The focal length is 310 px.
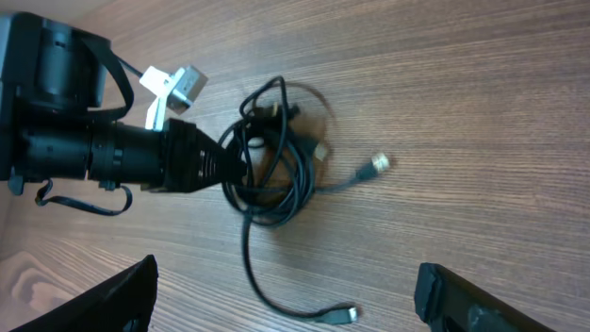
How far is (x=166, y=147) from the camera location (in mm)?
271

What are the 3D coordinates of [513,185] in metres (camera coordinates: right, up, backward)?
(0.176, -0.016, -0.248)

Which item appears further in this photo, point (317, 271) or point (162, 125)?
point (317, 271)

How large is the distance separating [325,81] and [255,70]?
0.109 m

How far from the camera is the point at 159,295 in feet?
1.409

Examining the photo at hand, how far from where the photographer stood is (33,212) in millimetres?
675

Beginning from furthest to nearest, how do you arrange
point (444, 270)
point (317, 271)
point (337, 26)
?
point (337, 26), point (317, 271), point (444, 270)

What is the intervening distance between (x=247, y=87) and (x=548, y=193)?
1.104ft

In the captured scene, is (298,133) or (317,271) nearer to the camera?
(317,271)

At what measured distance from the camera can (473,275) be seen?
9.88 inches

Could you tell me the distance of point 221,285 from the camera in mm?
378

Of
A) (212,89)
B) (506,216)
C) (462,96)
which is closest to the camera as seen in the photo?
(506,216)

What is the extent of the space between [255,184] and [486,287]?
0.251 meters

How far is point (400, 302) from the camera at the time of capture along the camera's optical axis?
27.5cm

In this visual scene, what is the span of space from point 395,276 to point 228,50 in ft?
1.197

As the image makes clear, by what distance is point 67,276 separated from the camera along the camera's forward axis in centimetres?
56.2

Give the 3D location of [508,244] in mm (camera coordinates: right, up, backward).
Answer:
(169, -62, -243)

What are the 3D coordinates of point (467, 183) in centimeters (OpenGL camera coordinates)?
(14.8, -1.5, -26.4)

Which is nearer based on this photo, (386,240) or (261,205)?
(386,240)

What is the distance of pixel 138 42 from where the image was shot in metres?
0.566

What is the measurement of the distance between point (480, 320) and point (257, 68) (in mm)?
386

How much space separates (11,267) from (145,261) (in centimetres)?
87.5

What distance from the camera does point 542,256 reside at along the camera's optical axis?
232mm
